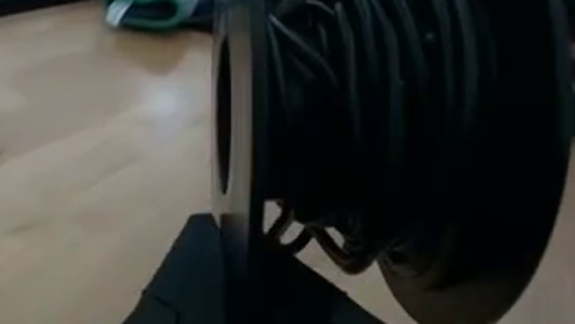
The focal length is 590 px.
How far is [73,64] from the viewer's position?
0.412 metres

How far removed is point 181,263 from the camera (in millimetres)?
85

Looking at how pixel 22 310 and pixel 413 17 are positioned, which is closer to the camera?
pixel 413 17

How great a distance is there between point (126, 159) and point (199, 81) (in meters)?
0.136

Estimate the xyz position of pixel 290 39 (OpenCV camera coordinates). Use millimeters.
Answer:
(0, -21, 104)

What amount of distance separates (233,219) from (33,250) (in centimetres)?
18.6

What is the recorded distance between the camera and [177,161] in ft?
1.124

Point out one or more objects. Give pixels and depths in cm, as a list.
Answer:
- dark spool (466,106): 10.0 cm

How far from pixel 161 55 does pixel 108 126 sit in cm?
13.4

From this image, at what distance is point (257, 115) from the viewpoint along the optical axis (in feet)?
0.267

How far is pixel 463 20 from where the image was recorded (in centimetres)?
10.1

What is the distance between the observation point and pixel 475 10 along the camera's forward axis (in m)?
0.106

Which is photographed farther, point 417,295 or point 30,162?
point 30,162

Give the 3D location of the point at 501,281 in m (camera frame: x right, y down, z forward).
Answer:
(0.034, 0.019, 0.103)

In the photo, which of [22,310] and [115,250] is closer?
[22,310]

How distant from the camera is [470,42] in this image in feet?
0.330

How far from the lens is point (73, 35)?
45.8 centimetres

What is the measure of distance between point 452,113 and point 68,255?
0.198m
